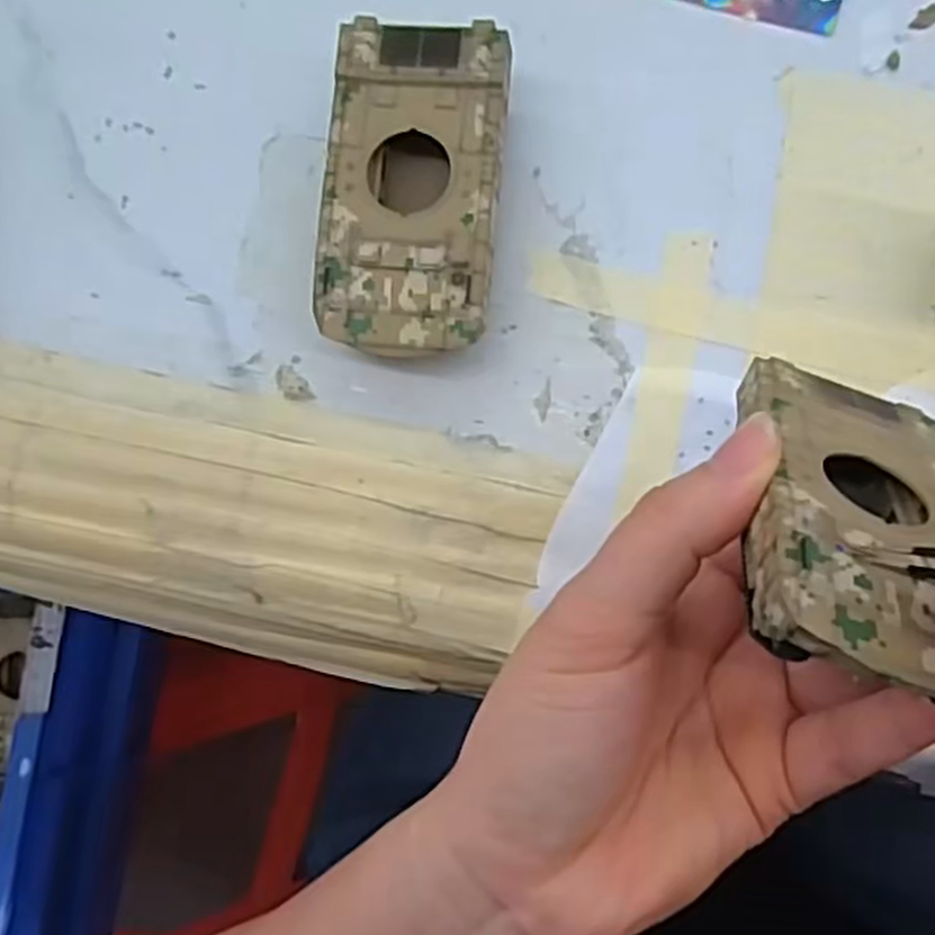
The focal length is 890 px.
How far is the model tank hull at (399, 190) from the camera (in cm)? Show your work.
Opposite edges: (429, 25), (395, 360)
Physical span ≈ 10.2 cm
Apparent span = √((429 − 395)² + (360 − 25)²) = 337 px
Depth = focal length × physical span ÷ apparent span = 890 × 10.2 ÷ 337 = 26.9 cm
